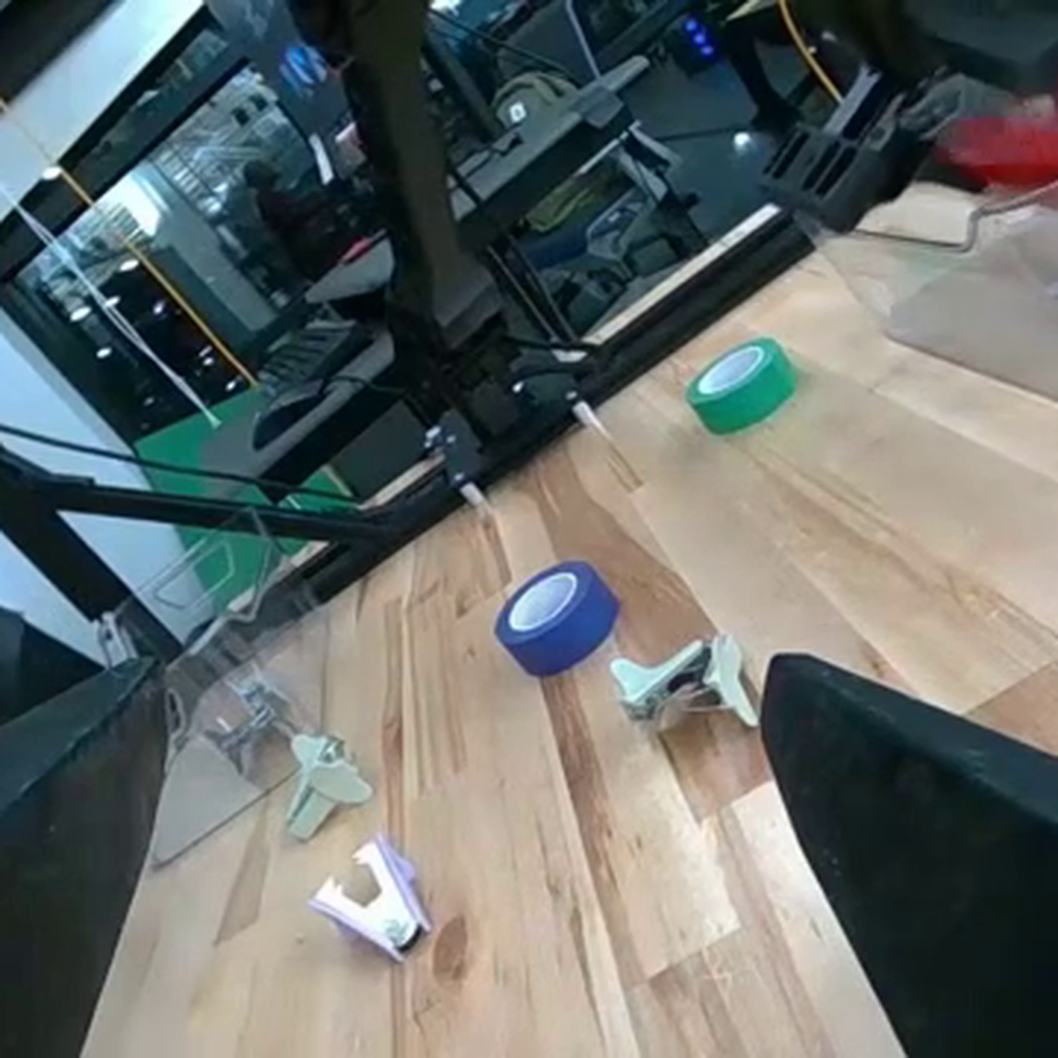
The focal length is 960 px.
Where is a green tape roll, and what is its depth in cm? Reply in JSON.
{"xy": [742, 386], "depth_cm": 54.9}
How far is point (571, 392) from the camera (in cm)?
74.3
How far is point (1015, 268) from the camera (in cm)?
35.9
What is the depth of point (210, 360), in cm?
365.1
